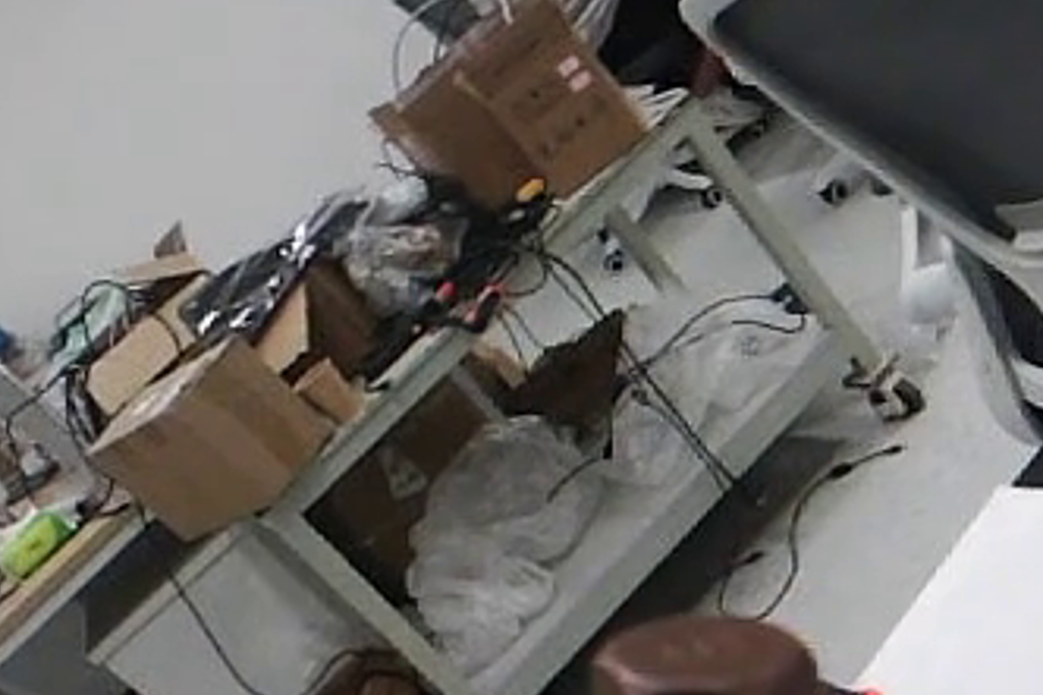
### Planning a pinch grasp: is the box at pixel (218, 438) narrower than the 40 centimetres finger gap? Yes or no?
Yes.

